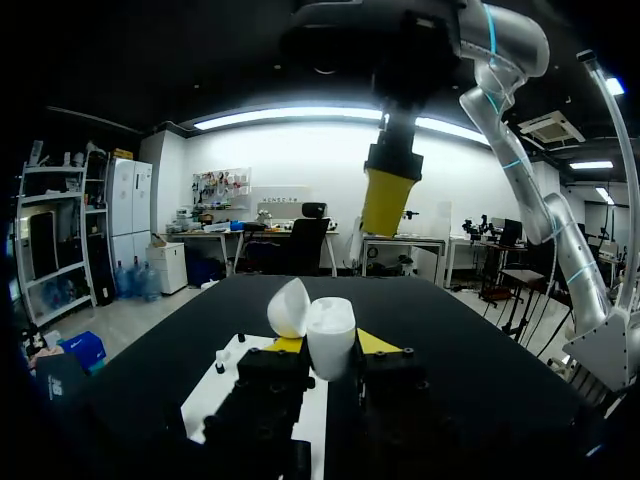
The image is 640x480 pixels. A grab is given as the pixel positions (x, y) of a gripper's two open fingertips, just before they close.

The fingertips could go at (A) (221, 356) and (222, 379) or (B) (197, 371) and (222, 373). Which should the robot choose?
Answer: A

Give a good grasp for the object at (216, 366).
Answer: [[210, 366], [234, 366]]

